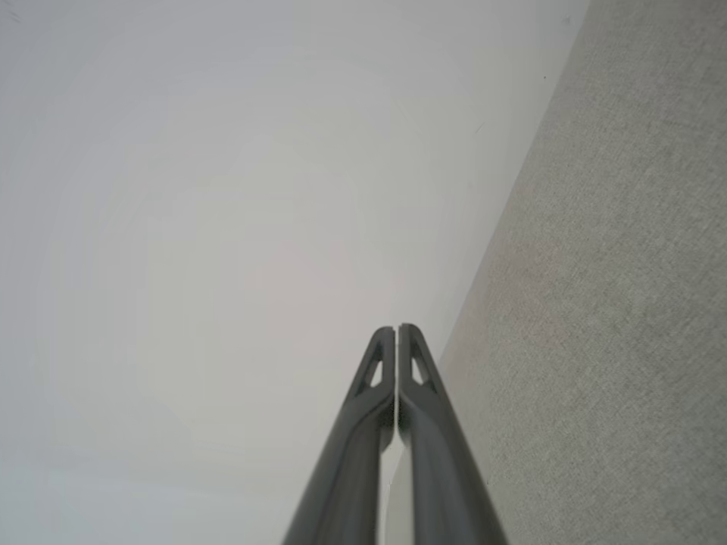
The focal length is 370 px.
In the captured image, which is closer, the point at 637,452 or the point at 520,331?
the point at 637,452

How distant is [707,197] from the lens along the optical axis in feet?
0.478

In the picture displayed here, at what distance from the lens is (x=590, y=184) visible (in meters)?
0.231

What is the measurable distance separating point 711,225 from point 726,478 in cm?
9.7

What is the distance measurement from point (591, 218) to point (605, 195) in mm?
16

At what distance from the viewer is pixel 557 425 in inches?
8.38

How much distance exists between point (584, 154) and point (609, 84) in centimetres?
4.8

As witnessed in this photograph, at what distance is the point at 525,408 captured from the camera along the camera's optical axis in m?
0.249

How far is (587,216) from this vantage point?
225 mm

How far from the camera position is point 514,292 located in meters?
0.301

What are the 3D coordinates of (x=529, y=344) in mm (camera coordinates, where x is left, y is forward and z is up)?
(-119, 260, -52)

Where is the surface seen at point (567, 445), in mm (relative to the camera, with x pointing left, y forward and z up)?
(-116, 202, -99)

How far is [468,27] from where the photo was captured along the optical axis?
44.8 centimetres

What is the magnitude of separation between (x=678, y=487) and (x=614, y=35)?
0.277m

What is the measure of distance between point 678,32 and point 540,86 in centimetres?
32.1

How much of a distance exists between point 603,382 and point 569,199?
128 mm

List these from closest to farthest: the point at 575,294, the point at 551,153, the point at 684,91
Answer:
1. the point at 684,91
2. the point at 575,294
3. the point at 551,153

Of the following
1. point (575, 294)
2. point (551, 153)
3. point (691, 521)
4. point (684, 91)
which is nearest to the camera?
point (691, 521)

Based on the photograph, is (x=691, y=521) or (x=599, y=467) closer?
(x=691, y=521)

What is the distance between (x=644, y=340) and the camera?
16.5 centimetres

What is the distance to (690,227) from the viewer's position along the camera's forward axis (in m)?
0.151

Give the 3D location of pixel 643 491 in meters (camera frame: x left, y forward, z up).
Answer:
(-0.123, 0.152, -0.097)

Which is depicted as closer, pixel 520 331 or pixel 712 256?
pixel 712 256
